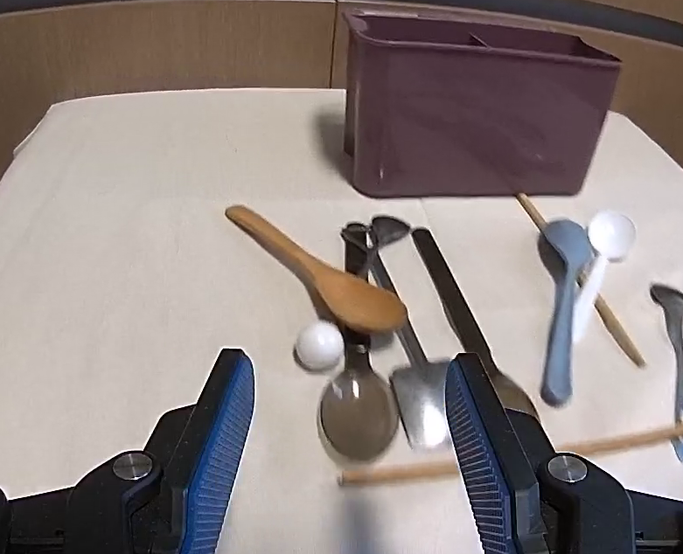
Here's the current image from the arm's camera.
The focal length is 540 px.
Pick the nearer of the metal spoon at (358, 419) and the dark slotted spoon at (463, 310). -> the metal spoon
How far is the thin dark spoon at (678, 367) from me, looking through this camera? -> approximately 254mm
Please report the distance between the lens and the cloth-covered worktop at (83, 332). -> approximately 247mm
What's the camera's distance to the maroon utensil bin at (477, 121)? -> approximately 319mm
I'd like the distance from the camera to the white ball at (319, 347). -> approximately 240mm
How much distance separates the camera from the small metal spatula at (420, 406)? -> approximately 233mm
